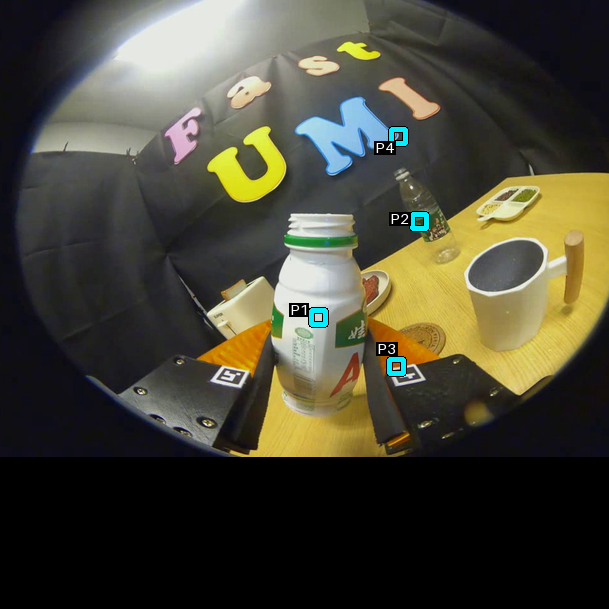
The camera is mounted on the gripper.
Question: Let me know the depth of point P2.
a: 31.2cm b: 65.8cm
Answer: a

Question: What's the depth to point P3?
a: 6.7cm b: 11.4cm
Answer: a

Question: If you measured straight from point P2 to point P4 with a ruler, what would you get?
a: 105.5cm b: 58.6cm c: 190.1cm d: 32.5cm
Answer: b

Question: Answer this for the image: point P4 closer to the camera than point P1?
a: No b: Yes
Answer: a

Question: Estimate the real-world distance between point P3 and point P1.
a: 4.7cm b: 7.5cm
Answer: a

